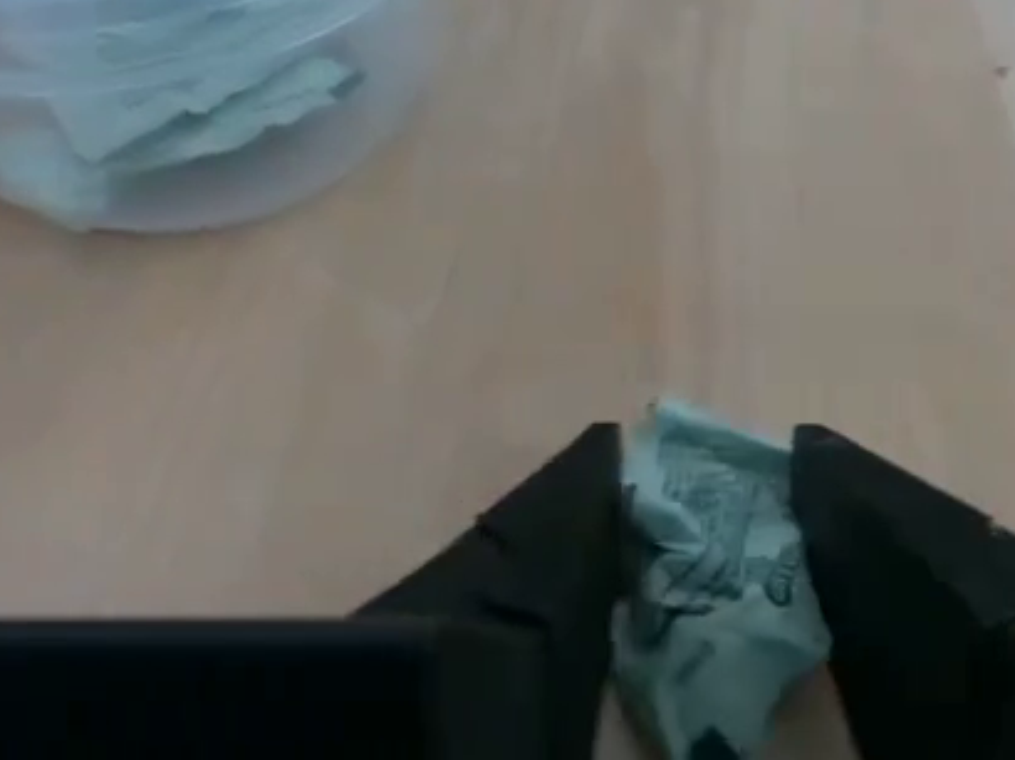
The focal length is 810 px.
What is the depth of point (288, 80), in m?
0.124
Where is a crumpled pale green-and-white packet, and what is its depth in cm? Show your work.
Position in the image: (701, 543)
Edges: (630, 579), (810, 579)
Span in the image = 810 - 630 = 180 px
Physical span ~ 2.0 cm
Distance from the camera = focal length * physical span / span in the image = 810 * 2.0 / 180 = 9.0 cm
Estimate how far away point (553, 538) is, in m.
0.072
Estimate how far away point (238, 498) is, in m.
0.096
